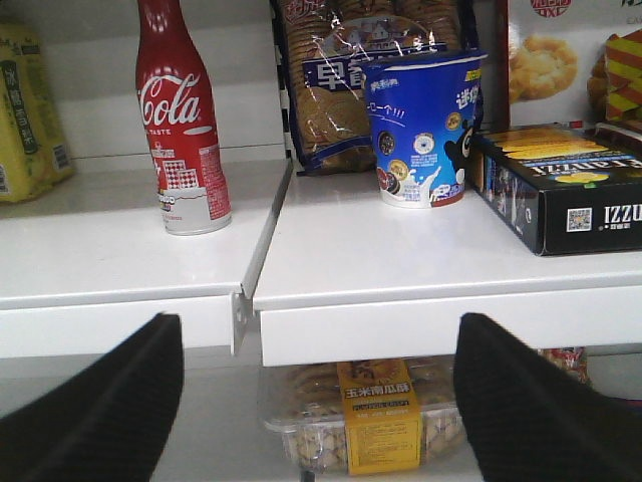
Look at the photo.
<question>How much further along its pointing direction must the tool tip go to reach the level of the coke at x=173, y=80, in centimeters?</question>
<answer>25.0 cm.</answer>
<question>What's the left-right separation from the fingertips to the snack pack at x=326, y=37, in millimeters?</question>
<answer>10 mm to the right.</answer>
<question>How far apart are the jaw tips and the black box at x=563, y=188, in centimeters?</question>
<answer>20.4 cm.</answer>
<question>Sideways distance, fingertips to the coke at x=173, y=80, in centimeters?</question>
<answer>9.7 cm to the left.</answer>
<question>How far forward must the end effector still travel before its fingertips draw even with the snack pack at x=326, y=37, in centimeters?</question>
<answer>41.3 cm.</answer>
